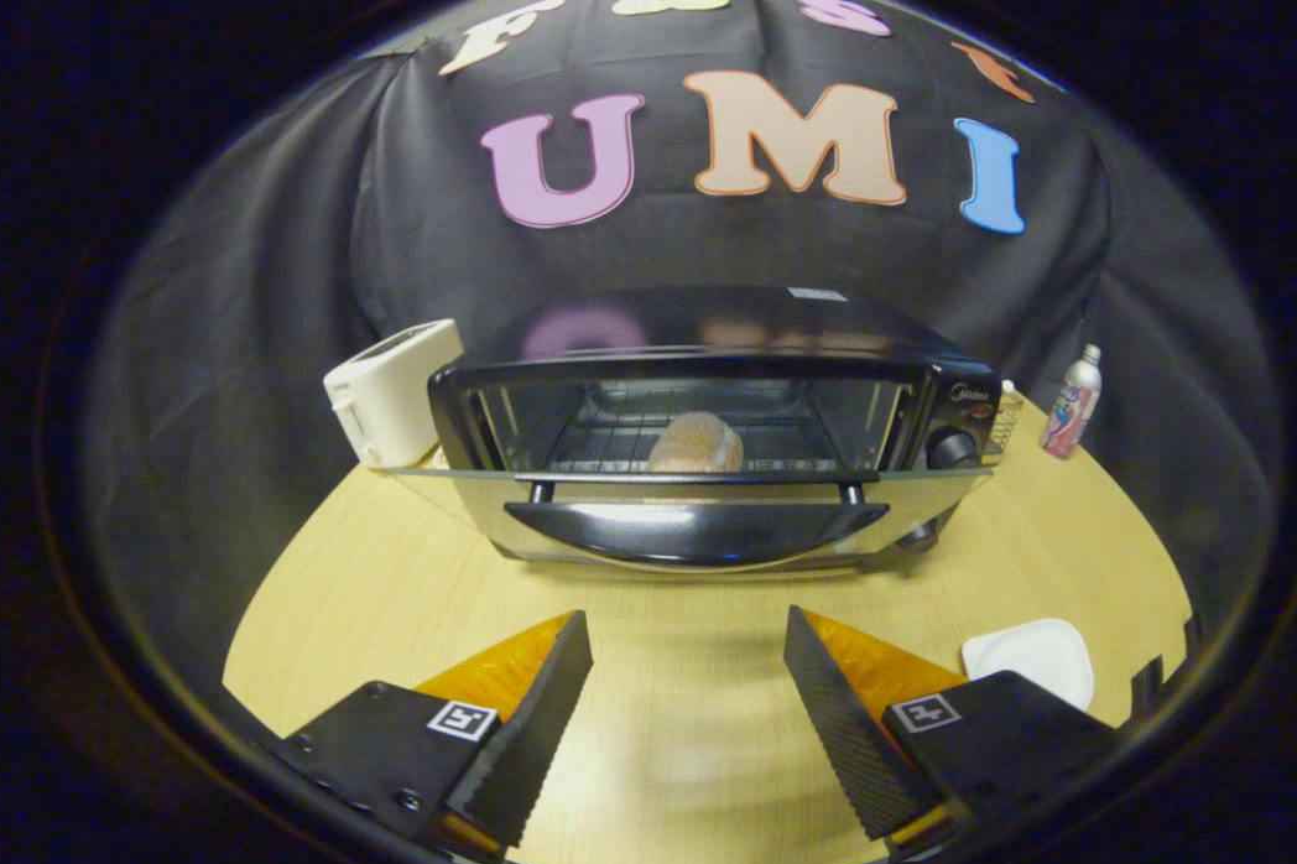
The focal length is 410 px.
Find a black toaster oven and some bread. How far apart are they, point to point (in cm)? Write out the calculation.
Black toaster oven: at (858, 406), depth ≈ 28.1 cm
Bread: at (698, 447), depth ≈ 25.9 cm
Gap in the image plane ≈ 12.4 cm
Depth gap = 28.1 − 25.9 = 2.2 cm
Total distance = √(gap in the image plane² + depth gap²) = √(12.4² + 2.2²) = 12.6 cm
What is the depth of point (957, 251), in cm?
50.6
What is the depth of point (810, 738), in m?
0.185
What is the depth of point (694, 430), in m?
0.269
